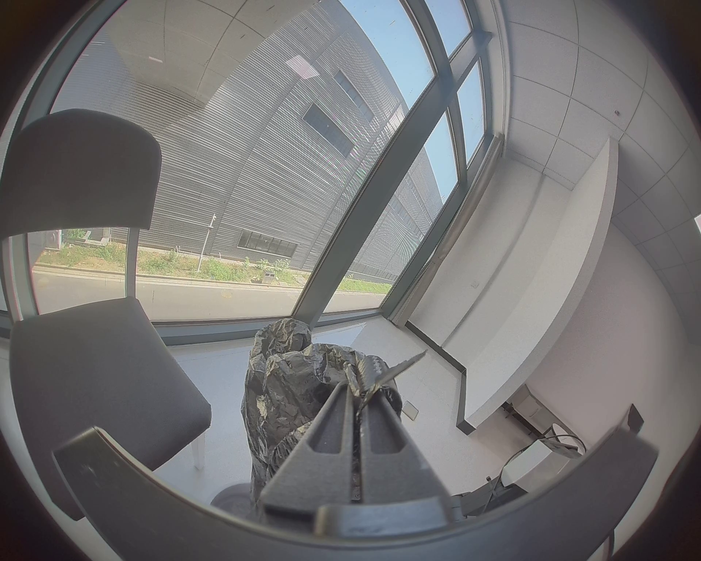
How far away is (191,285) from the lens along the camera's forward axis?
664mm

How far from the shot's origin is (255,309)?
3.330 feet

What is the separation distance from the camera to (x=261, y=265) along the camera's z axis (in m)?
0.892

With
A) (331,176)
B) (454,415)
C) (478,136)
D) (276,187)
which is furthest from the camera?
(478,136)

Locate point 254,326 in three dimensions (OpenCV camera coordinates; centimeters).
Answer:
(-54.8, 25.8, 99.5)

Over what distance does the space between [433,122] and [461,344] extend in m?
2.458

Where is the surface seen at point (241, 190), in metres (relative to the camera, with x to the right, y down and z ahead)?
(-0.416, -0.347, 0.620)

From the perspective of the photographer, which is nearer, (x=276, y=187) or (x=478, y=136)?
(x=276, y=187)

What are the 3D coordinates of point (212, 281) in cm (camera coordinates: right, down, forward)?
(-61.8, 0.1, 73.5)

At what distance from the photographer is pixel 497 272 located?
2033 millimetres

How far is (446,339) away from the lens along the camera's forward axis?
2330mm

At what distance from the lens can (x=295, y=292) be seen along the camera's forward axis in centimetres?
119.2

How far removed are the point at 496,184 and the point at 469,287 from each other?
1.506 meters

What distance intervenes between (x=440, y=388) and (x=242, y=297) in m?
1.840

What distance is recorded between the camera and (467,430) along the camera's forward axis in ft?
3.559

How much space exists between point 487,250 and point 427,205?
3.569ft

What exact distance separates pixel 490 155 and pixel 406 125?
5.678 feet

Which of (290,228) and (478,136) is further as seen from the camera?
(478,136)

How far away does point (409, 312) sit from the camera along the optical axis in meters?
2.367

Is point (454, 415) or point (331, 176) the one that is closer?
point (331, 176)

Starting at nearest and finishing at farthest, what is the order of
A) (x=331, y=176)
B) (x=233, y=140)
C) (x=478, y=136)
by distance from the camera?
(x=233, y=140)
(x=331, y=176)
(x=478, y=136)

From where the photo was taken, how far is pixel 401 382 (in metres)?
1.371

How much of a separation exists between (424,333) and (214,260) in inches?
99.60
